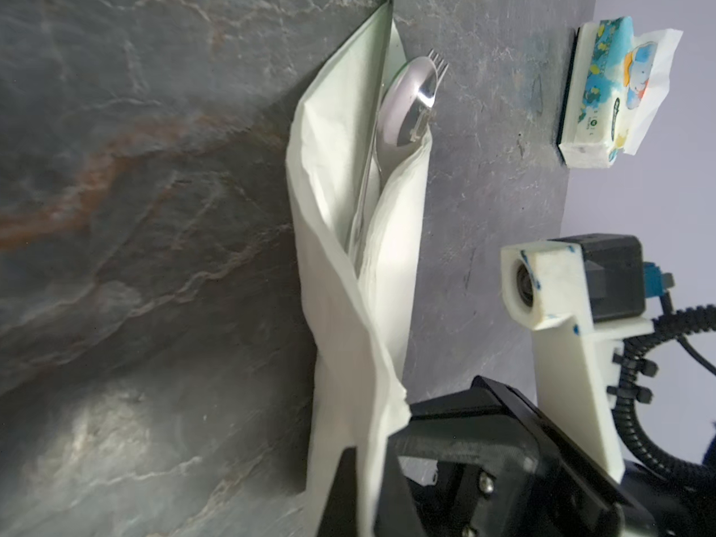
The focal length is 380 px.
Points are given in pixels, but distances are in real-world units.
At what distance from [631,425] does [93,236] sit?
0.210 m

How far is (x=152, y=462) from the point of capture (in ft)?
0.359

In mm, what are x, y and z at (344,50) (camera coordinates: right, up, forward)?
(-5, 78, 143)

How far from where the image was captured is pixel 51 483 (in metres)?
0.091

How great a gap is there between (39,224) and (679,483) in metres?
0.244

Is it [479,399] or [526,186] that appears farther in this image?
[526,186]

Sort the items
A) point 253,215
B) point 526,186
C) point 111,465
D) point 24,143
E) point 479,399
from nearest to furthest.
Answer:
point 24,143, point 111,465, point 253,215, point 479,399, point 526,186

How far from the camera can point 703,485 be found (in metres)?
0.166

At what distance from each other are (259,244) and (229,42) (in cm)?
5.7

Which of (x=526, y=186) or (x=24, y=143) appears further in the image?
(x=526, y=186)

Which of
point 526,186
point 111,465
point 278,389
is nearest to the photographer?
point 111,465

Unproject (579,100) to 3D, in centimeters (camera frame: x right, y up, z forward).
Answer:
(25.9, 18.5, 44.0)

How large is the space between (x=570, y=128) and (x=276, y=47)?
1.432 ft

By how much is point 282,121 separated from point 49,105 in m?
0.064

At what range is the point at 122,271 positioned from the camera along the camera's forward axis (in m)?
0.095

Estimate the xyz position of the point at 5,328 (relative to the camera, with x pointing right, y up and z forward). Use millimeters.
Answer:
(-73, -11, 80)

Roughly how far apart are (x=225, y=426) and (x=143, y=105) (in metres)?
0.093

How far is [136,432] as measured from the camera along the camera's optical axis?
10.4cm

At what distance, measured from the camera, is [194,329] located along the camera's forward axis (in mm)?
114

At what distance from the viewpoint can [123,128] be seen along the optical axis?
0.090 meters

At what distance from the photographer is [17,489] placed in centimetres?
8.6

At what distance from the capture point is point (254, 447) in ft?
0.461

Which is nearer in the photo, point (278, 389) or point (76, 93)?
point (76, 93)
